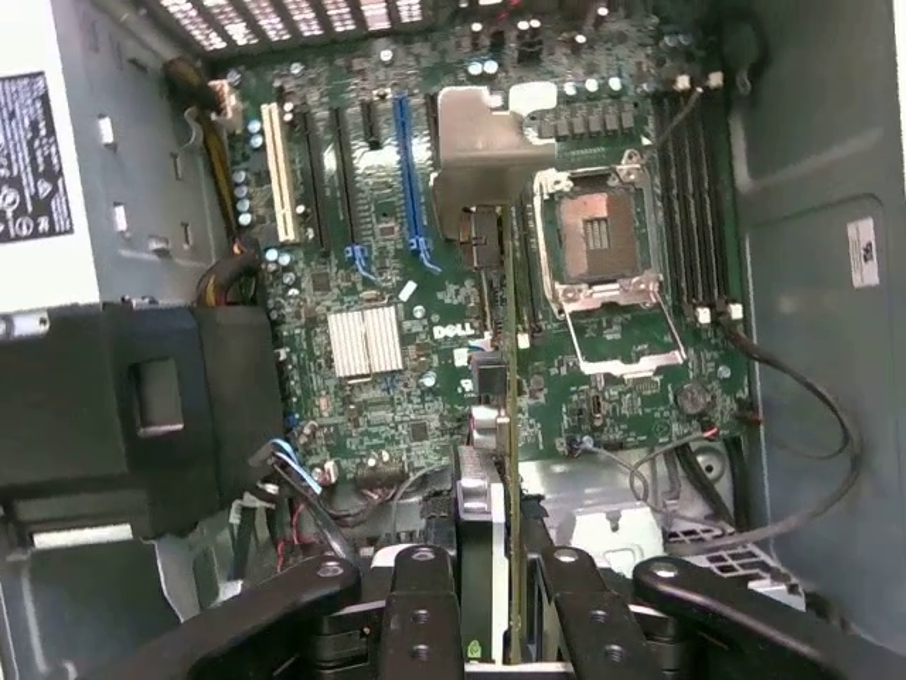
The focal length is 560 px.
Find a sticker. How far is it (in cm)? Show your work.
Location: (33, 187)
Edges: (36, 74), (36, 238)
Size in pixels = 238 - 74 = 164 px
Actual size ≈ 6.5 cm
Distance = focal length · actual size / size in pixels = 560 · 6.5 / 164 = 22.2 cm
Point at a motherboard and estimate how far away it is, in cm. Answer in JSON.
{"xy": [388, 298], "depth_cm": 36.5}
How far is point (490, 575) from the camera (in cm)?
12.9
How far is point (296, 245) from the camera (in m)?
0.364
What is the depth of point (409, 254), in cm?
36.4
